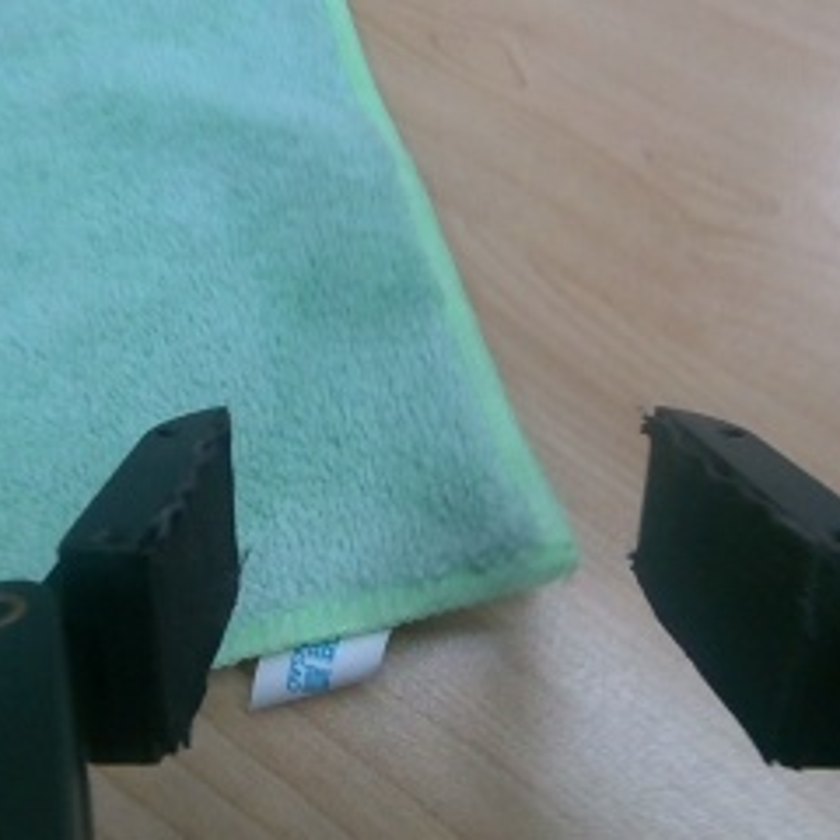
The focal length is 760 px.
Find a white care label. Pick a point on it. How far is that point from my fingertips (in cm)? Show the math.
Where the fingertips would meet: at (433, 463), depth ≈ 11.2 cm
White care label: at (334, 663), depth ≈ 14.3 cm
Ahead = object depth − fingertip depth = 14.3 − 11.2 = 3.1 cm
Right of the fingertips ≈ -1.6 cm
Down from the fingertips ≈ 3.9 cm
Straight-line distance = √(ahead² + right² + down²) = √(3.1² + (-1.6)² + 3.9²) = 5.2 cm
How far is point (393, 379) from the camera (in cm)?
16.8
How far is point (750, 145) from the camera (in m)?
0.201
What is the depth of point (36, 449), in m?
0.160
